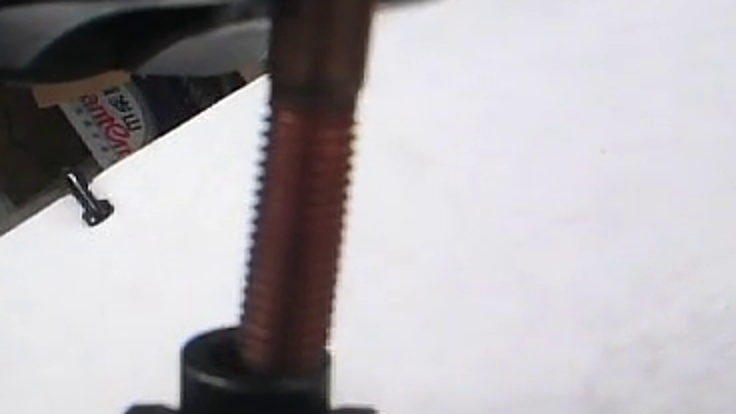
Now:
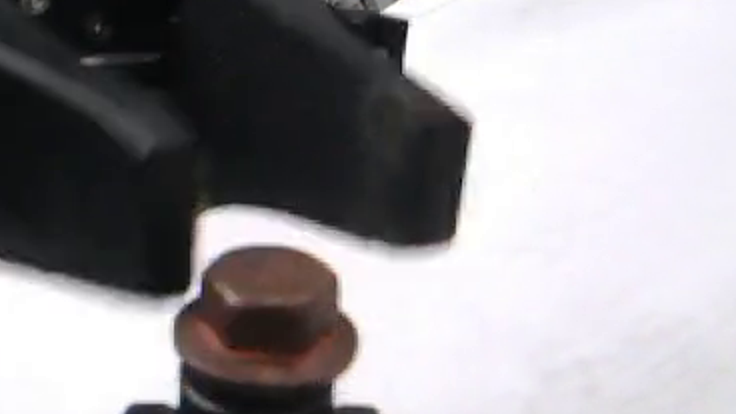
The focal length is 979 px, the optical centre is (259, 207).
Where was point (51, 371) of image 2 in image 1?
[91, 325]
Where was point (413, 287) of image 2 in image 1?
[465, 254]
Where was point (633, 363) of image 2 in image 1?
[698, 342]
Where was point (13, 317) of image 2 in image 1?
[55, 269]
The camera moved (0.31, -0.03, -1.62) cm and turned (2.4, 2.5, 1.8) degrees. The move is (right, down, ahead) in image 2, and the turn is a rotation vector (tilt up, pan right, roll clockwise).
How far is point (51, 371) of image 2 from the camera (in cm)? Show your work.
Match in image 1: (91, 325)
Lens distortion: small
Without the rotation = (91, 325) rotated by (-2.4, -2.5, -1.8) degrees = (50, 374)
Parallax in y = 374 - 371 = 3 px, too small to triangulate
Depth by eye ~ 62.5 cm
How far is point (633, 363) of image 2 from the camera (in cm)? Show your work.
Match in image 1: (698, 342)
Lens distortion: small
Without the rotation = (698, 342) rotated by (-2.4, -2.5, -1.8) degrees = (655, 368)
Parallax in x = 655 - 633 = 22 px
Pixels from centre = 655 - 259 = 396 px
Depth = (focal length * move right - pixels from centre * move ahead) / parallax = (979 * 0.31 - 396 * (-1.62)) / 22 = (303.49 - (-641.52)) / 22 = 945.01 / 22 = 43.0 cm
